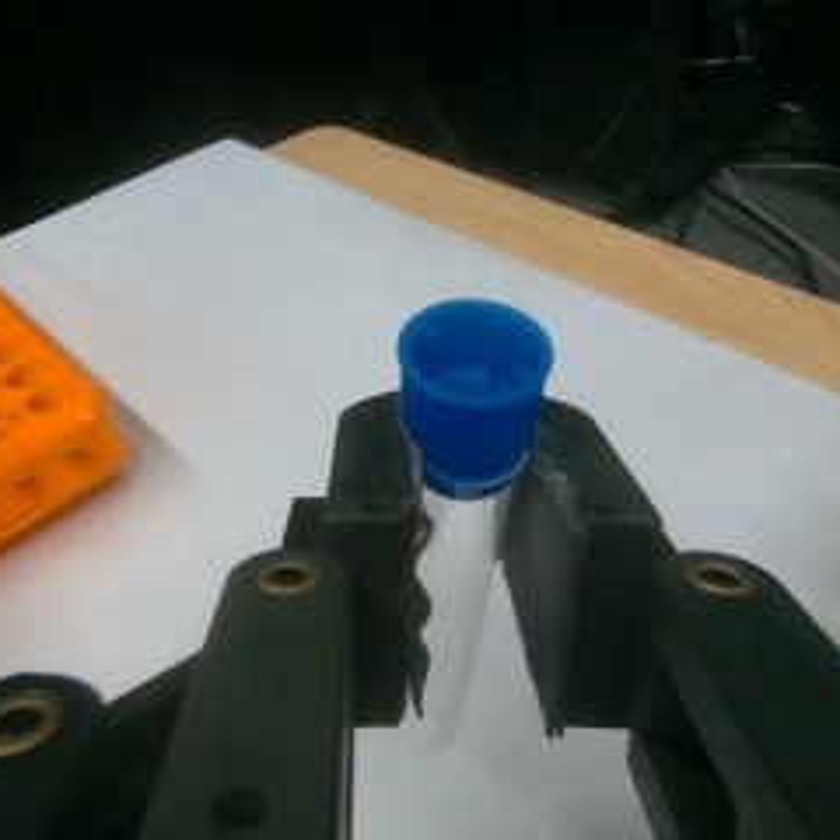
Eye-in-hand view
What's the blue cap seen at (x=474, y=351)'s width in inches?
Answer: About 0.5 inches
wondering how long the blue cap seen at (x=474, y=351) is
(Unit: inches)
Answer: About 0.7 inches
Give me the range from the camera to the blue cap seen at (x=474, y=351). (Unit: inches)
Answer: About 3.0 inches
